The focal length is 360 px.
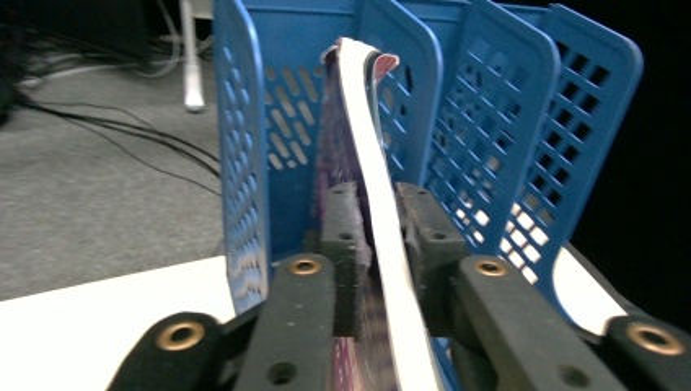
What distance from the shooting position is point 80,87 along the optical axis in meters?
1.473

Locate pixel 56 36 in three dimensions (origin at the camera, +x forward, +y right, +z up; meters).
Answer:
(1.522, -1.254, 0.690)

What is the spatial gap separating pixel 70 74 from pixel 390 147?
186.2 centimetres

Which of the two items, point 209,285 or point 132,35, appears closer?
point 209,285

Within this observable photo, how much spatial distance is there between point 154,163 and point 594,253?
161.2 cm

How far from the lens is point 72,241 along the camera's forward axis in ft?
3.300

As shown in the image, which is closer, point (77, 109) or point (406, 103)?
point (406, 103)

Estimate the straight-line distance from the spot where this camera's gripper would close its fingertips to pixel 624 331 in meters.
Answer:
0.068

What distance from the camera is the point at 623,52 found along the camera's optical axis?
232 millimetres

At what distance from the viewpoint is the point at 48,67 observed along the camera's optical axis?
1.516 m

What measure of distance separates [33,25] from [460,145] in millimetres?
2004

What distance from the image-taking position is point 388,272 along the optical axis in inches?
3.09

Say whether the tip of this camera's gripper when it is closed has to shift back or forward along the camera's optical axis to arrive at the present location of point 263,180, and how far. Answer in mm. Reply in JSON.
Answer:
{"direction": "forward", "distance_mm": 38}

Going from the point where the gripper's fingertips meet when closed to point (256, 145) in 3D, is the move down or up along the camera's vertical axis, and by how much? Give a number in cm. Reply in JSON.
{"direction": "up", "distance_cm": 2.9}

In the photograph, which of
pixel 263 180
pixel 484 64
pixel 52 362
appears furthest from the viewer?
pixel 52 362

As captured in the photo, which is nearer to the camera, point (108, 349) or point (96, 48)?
point (108, 349)

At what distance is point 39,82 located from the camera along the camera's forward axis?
4.728 feet

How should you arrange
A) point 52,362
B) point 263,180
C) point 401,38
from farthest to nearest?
point 52,362, point 401,38, point 263,180

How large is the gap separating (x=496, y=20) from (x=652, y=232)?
122.9cm

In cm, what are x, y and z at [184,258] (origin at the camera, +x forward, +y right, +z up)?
(104.4, -47.5, -18.5)

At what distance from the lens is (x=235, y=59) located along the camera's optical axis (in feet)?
0.521

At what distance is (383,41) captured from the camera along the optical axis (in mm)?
196

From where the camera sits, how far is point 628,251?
3.788 ft

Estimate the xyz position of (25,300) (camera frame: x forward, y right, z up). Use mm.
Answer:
(300, -274, -90)

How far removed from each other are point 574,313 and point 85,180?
1.363 meters

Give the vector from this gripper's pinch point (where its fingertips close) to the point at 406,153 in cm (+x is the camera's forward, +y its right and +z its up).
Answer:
(7.9, 2.4, 3.0)

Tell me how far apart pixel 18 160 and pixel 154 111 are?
47.5 centimetres
